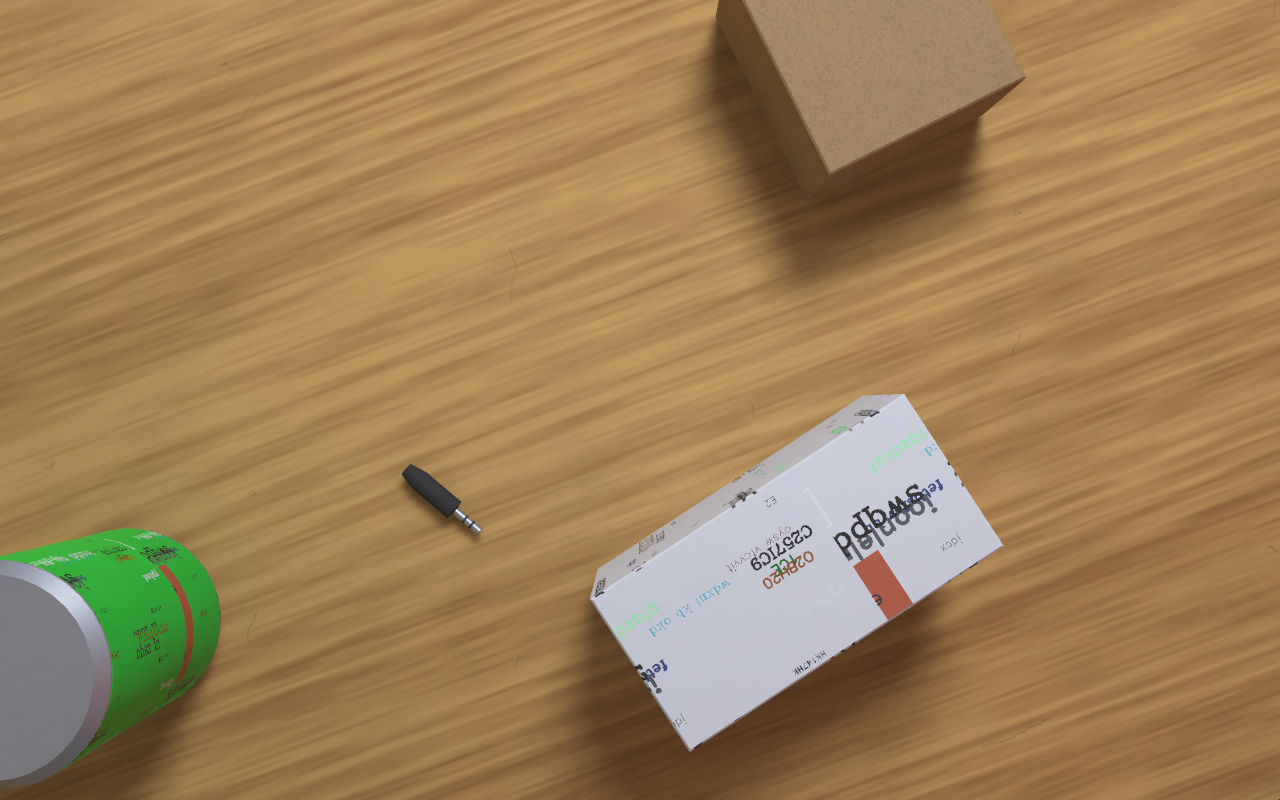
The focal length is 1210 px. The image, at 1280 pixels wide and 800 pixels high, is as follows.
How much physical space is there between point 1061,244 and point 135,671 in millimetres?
387

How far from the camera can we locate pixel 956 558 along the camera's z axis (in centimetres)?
41.6

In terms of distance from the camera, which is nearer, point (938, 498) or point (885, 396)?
point (938, 498)

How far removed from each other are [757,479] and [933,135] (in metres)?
0.157

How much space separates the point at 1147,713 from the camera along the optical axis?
495mm

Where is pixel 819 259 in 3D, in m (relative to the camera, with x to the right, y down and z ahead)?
(0.074, -0.058, 0.496)

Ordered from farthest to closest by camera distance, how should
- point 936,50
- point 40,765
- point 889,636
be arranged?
point 889,636 → point 936,50 → point 40,765

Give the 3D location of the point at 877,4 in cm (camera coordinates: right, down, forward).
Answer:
(8.6, -14.3, 43.8)

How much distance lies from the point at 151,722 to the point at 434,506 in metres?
0.147

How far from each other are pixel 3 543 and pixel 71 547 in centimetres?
9.0

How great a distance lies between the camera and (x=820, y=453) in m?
0.417

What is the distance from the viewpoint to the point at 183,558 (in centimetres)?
48.0

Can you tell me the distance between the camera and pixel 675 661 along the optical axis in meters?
0.416

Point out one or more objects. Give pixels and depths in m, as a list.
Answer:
- can (96,643): 0.387 m
- plug (437,496): 0.487 m

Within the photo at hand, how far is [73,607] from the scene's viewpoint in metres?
0.387

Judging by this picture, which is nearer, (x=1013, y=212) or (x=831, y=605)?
(x=831, y=605)

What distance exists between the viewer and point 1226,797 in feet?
1.625

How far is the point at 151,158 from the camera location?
0.497m
